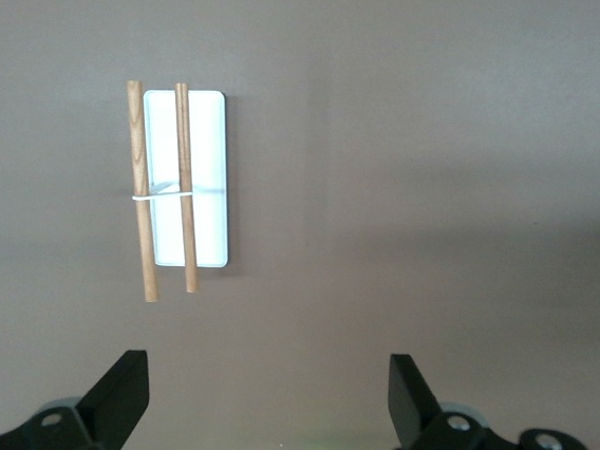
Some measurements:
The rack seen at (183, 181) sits 454mm from the camera.
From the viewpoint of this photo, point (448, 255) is 572mm away.
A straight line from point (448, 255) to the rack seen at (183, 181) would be 368mm long.
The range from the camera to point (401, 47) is 513mm.
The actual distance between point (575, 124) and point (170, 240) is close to 559mm.
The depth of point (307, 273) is 584mm.
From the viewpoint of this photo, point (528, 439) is 99mm away.
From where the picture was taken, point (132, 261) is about 588mm away.
